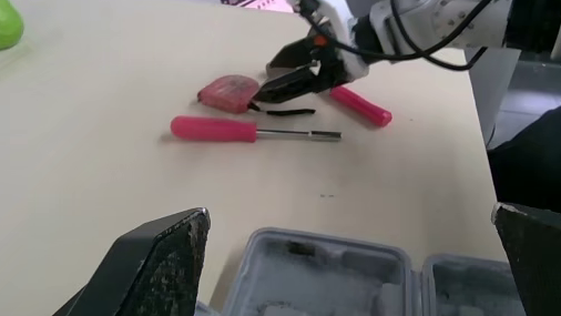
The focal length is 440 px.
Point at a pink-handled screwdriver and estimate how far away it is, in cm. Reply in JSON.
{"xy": [194, 129], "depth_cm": 43.2}
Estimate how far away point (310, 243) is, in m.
0.32
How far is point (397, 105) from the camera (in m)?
0.50
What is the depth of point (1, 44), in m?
0.59
